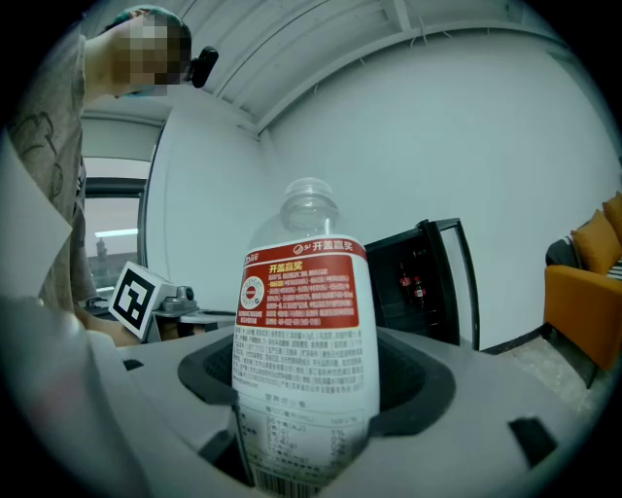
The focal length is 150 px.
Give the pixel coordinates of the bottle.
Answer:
[306, 361]

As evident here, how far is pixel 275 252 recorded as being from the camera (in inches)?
3.32

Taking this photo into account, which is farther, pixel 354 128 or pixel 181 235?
pixel 354 128

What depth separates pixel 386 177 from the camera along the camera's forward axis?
0.898m

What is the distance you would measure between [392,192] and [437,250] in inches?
23.82

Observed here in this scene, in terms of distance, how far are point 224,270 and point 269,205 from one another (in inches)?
28.19

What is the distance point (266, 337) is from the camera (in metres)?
0.067

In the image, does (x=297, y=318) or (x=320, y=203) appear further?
(x=320, y=203)

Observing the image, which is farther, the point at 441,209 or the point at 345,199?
the point at 345,199

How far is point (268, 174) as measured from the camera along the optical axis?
1.397m

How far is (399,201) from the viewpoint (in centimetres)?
86.2

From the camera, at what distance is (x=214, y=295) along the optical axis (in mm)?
683

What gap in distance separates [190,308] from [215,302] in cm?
63.2

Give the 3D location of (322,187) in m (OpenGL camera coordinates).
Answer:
(0.008, 0.049, -0.108)

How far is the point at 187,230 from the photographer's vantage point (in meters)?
0.671

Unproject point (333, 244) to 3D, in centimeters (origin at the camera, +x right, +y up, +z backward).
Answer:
(1.2, 0.3, -7.6)

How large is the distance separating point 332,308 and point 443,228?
667 mm

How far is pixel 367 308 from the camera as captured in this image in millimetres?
68
